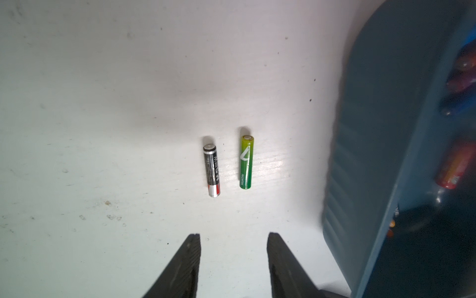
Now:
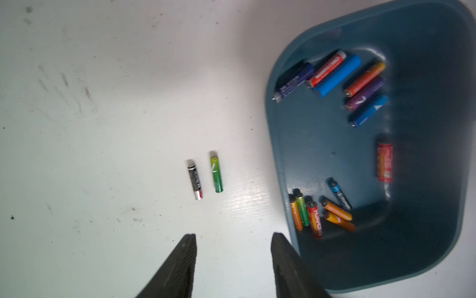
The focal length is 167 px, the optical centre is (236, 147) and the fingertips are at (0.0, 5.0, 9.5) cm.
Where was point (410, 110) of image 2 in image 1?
out of view
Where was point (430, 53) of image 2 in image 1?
out of view
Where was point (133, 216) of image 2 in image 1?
[106, 213]
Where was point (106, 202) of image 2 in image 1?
[59, 190]
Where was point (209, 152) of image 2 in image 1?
[238, 129]
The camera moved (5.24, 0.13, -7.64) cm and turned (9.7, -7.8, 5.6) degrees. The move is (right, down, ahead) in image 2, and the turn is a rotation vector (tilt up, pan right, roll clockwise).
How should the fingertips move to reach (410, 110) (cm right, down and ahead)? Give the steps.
In image 1: out of view, so can't triangulate
Depth by eye: about 17.1 cm
Right of the camera: about 18.0 cm
Down from the camera: about -3.6 cm
From the fingertips = (right, down, depth) - fingertips = (18.0, -3.6, 17.1) - (0.0, 5.0, 9.5) = (18.0, -8.6, 7.6) cm
Between the fingers? no
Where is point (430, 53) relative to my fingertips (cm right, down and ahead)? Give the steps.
In image 1: out of view, so can't triangulate
Depth by eye: about 14.1 cm
Right of the camera: about 16.5 cm
Down from the camera: about -7.4 cm
From the fingertips = (right, down, depth) - fingertips = (16.5, -7.4, 14.1) - (0.0, 5.0, 9.5) = (16.5, -12.4, 4.6) cm
Between the fingers? no
